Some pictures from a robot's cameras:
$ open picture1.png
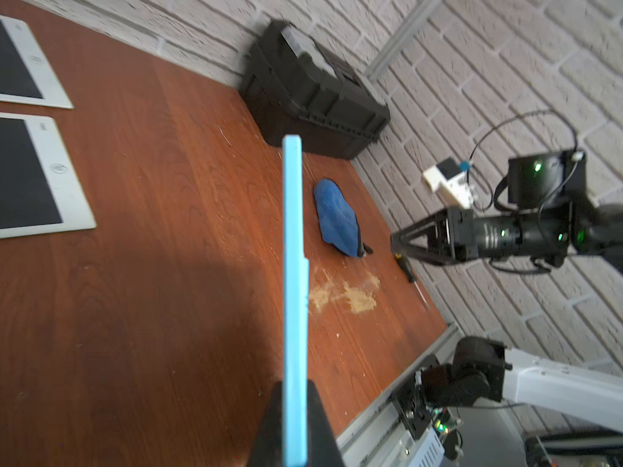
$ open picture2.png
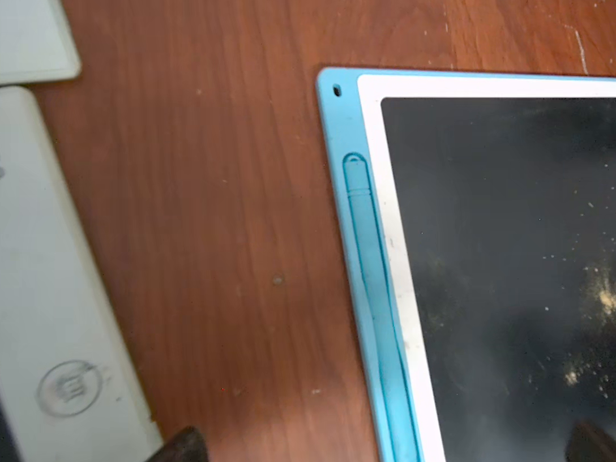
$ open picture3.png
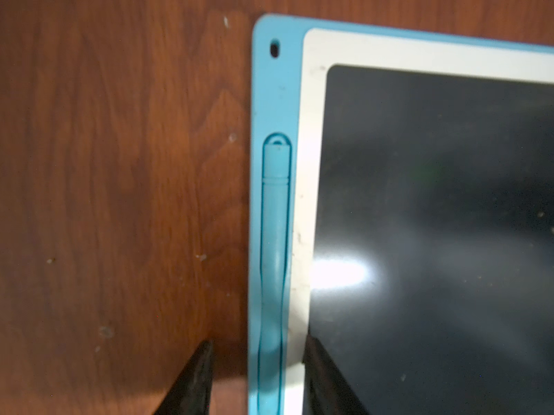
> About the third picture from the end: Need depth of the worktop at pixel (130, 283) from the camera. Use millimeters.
270 mm
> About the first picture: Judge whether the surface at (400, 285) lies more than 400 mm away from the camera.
Yes
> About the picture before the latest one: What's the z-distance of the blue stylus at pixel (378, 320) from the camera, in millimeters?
144 mm
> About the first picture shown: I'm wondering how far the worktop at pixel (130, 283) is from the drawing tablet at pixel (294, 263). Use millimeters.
283 mm
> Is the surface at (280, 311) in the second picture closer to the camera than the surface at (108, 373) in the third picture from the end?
Yes
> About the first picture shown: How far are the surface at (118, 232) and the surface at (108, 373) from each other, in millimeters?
141 mm
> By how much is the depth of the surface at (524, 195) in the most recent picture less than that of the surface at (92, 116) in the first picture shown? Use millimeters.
235 mm
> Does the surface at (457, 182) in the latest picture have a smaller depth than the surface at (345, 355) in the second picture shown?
Yes
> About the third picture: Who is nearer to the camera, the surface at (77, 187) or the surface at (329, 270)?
The surface at (77, 187)
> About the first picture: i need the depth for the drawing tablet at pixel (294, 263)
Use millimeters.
66 mm
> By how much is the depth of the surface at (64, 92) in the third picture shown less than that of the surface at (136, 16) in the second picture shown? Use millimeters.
74 mm
